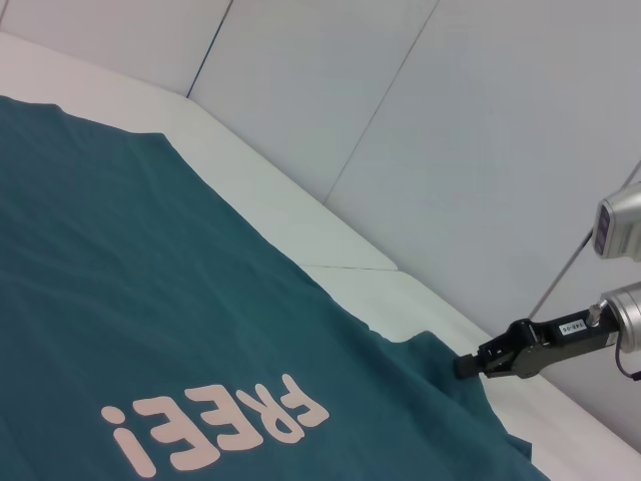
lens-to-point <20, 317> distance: 0.358 m
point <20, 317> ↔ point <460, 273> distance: 0.650 m
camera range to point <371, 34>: 0.952 m
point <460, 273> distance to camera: 0.884 m
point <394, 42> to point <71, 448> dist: 0.790 m
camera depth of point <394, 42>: 0.931 m
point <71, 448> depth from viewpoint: 0.294 m
